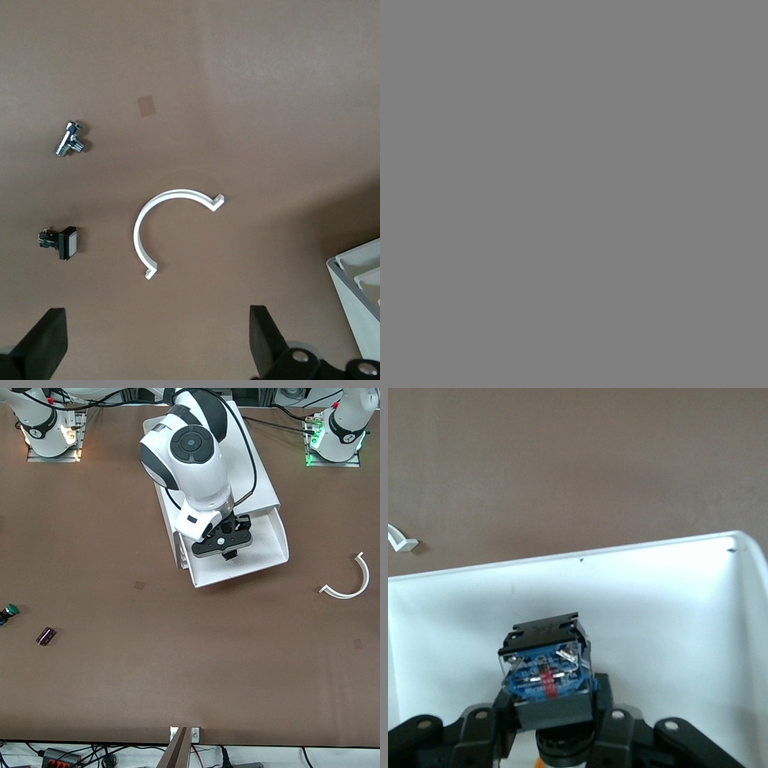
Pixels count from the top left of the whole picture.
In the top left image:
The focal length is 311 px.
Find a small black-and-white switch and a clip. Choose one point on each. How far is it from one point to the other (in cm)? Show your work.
Small black-and-white switch: at (58, 242), depth ≈ 52.3 cm
Clip: at (139, 227), depth ≈ 54.6 cm
Difference across the image ≈ 13.6 cm
Depth difference = 54.6 - 52.3 = 2.3 cm
Straight-line distance = sqrt(difference across the image^2 + depth difference^2) = sqrt(13.6^2 + 2.3^2) = 13.8 cm
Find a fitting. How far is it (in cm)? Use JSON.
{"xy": [70, 138], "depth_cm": 48.2}
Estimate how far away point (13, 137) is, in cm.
49.5
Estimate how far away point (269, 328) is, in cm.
12.4
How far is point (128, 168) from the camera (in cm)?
51.3
